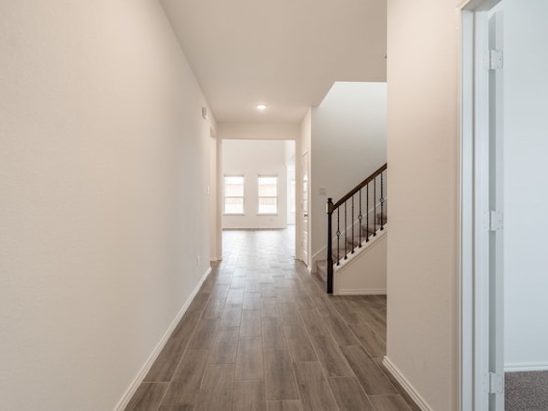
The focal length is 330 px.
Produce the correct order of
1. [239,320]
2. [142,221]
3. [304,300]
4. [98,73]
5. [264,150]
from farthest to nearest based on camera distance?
[264,150], [304,300], [239,320], [142,221], [98,73]

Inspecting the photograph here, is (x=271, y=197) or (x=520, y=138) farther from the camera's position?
(x=271, y=197)

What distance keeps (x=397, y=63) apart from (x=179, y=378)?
244 cm

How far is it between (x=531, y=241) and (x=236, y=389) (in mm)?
2115

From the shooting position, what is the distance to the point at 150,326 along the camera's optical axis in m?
2.27

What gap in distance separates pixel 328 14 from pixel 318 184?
3076mm

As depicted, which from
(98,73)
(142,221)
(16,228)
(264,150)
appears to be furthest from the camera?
(264,150)

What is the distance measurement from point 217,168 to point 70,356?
4.96m

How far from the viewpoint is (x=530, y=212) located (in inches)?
87.8

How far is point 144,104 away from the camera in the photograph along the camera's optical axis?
7.14 feet

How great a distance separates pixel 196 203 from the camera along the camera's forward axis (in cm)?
406

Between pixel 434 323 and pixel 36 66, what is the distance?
201cm

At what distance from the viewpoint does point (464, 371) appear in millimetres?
1510

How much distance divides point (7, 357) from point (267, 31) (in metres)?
2.85

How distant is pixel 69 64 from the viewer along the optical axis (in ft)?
4.13

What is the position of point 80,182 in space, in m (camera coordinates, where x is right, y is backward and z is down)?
(-0.79, -1.35, -0.09)

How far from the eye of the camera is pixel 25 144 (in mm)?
1017

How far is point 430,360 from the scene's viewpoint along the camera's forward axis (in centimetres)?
175

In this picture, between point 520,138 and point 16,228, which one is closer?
point 16,228

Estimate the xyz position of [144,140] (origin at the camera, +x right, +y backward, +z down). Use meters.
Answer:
(-0.85, -2.18, -0.43)

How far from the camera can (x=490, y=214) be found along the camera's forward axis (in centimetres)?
153

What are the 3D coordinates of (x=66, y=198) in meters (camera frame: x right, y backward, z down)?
(-0.78, -1.25, -0.03)

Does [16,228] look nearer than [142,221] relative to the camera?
Yes
